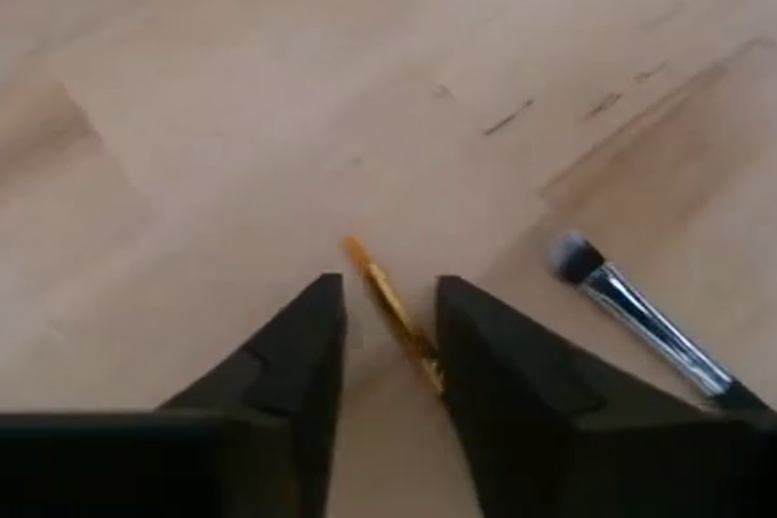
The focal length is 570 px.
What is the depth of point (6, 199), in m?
0.110
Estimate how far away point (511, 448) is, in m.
0.070
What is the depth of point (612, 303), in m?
0.111
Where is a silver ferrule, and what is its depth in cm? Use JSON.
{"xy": [606, 288], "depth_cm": 11.1}
